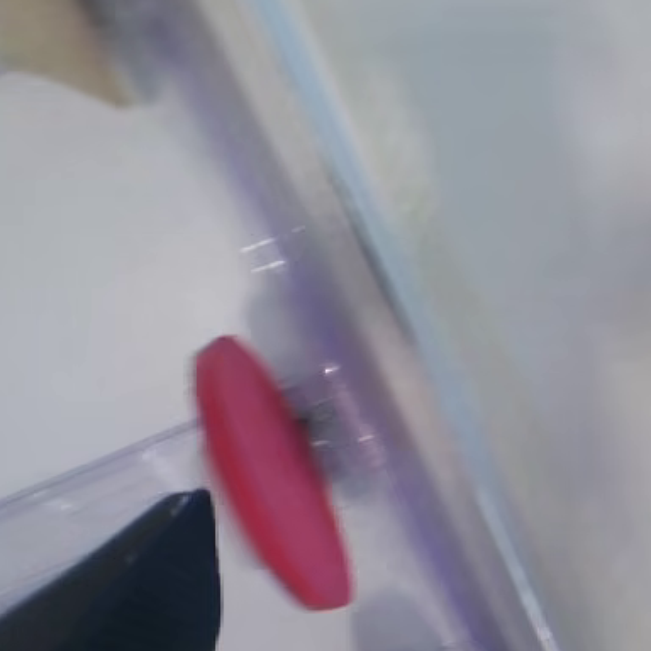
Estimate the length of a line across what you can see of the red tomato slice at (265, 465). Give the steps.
Physical size ≈ 7.7 cm
Opposite edges: (220, 338), (317, 611)
Size in the image = √((317 - 220)² + (611 - 338)²) = 290 px
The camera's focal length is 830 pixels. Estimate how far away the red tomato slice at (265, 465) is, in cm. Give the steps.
Depth = focal length × physical size / size in the image = 830 × 7.7 / 290 = 22.0 cm
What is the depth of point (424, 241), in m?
0.261
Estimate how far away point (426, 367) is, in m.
0.266
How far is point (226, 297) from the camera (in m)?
0.264
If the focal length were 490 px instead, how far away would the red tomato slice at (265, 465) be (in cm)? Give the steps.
Depth = focal length × physical size / size in the image = 490 × 7.7 / 290 = 13.0 cm
